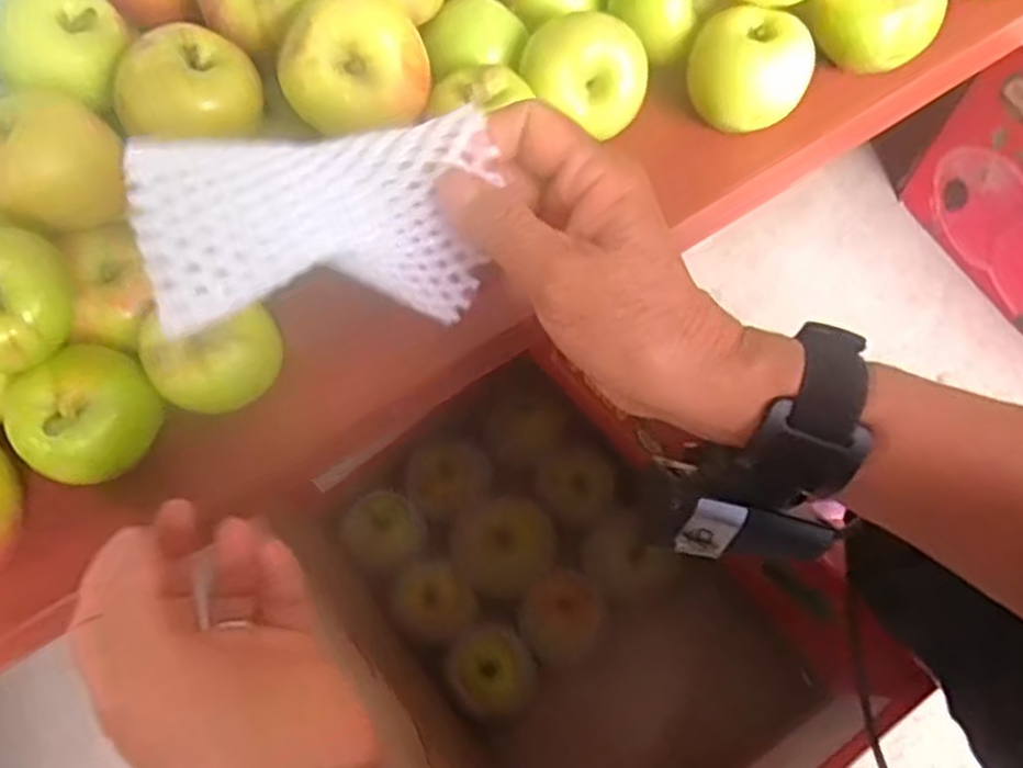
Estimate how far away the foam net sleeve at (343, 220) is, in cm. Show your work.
Endpoints: (130, 222), (501, 182)
Real span ~ 12.6 cm
Apparent span = sqrt((501 - 130)**2 + (222 - 182)**2) = 373 px
Focal length ~ 800 px
Depth = focal length * real span / apparent span = 800 * 12.6 / 373 = 27.0 cm
